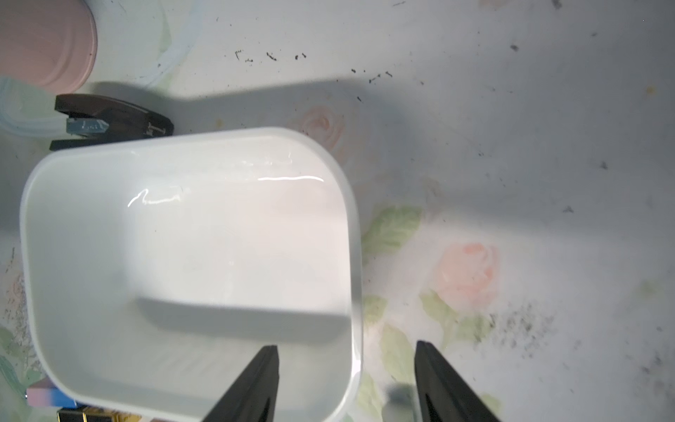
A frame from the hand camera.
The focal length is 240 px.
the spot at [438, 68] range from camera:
17.0 cm
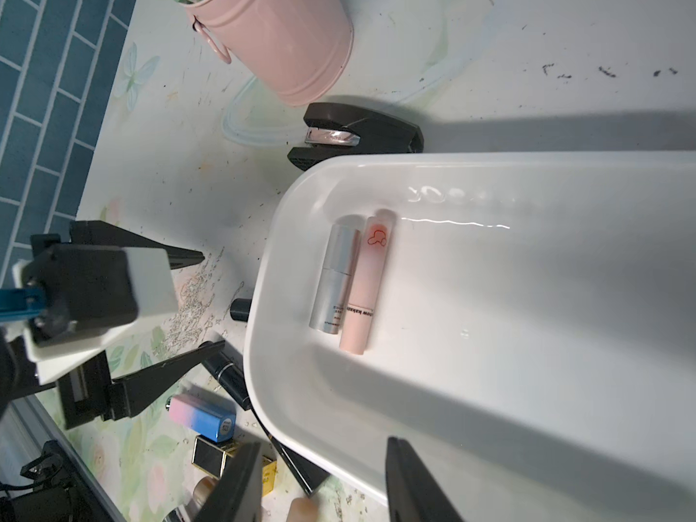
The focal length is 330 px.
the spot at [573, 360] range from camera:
19.4 cm
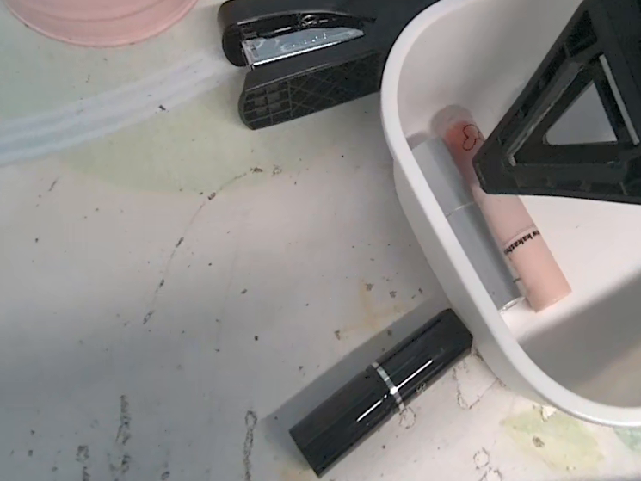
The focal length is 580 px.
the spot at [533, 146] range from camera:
19.6 cm
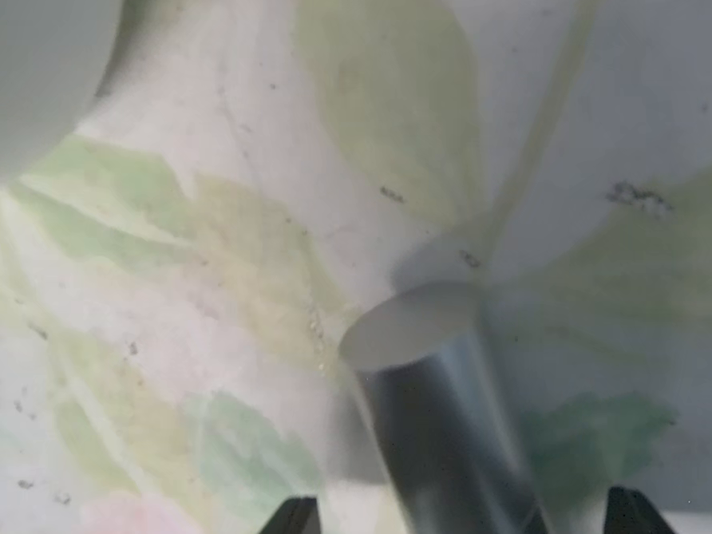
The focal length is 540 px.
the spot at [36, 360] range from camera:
12.6 cm
